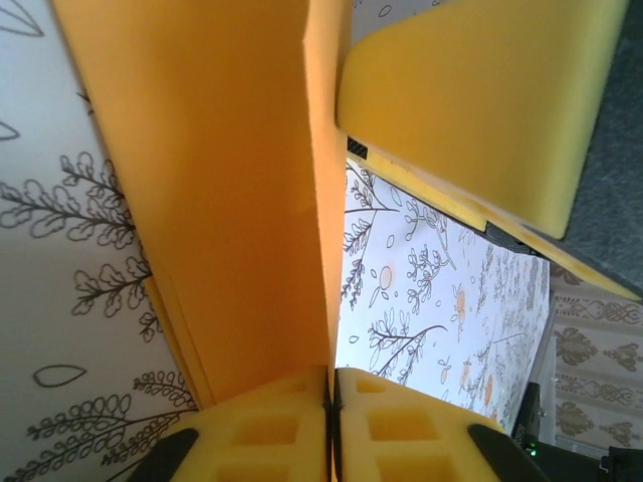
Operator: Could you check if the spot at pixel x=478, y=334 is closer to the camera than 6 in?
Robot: No
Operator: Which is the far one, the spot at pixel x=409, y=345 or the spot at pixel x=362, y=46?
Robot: spot at pixel x=409, y=345
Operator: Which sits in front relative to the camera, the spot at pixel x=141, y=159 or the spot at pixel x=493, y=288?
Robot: spot at pixel x=141, y=159
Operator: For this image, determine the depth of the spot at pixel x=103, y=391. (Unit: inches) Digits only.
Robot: 2.6
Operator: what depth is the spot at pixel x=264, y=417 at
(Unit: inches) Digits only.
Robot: 2.7
